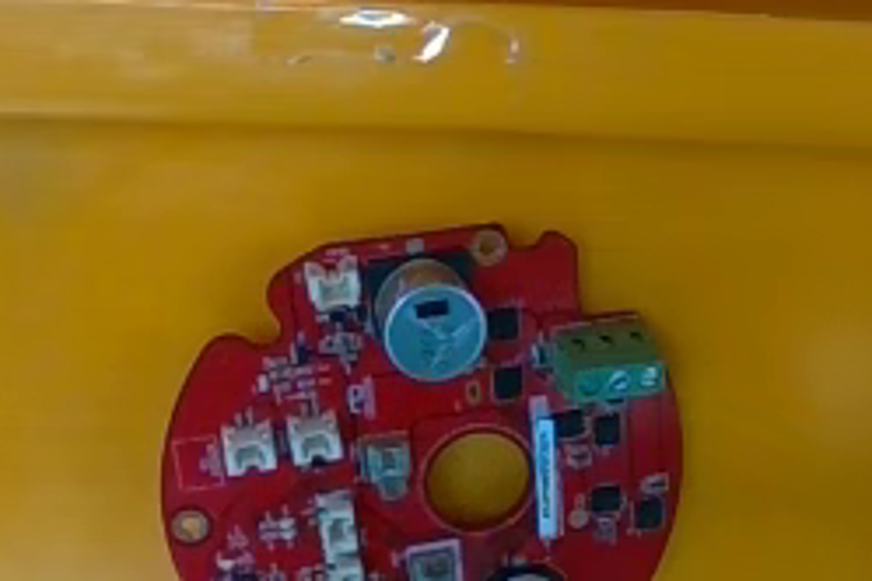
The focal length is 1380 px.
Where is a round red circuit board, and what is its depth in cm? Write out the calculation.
Location: (299, 498)
Opposite edges: (171, 535), (673, 407)
Apparent span = sqrt((673 - 171)^2 + (535 - 407)^2) = 518 px
Physical span: about 9.0 cm
Distance = focal length * physical span / apparent span = 1380 * 9.0 / 518 = 24.0 cm
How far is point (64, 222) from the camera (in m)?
0.230
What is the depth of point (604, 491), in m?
0.249
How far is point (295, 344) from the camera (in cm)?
22.8
